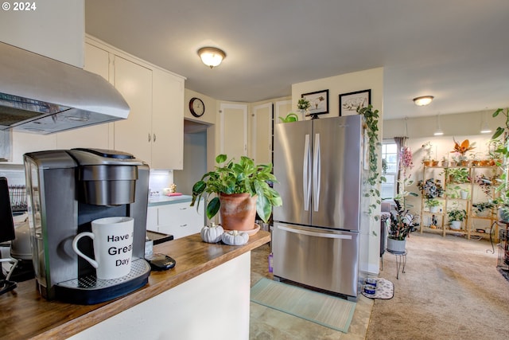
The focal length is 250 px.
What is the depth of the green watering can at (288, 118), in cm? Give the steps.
Opposite edges: (279, 119), (298, 116)
Actual size ~ 21.5 cm
Size in the image = sqrt((298 - 279)**2 + (119 - 116)**2) = 19 px
Depth = focal length * actual size / size in the image = 250 * 21.5 / 19 = 282.9 cm
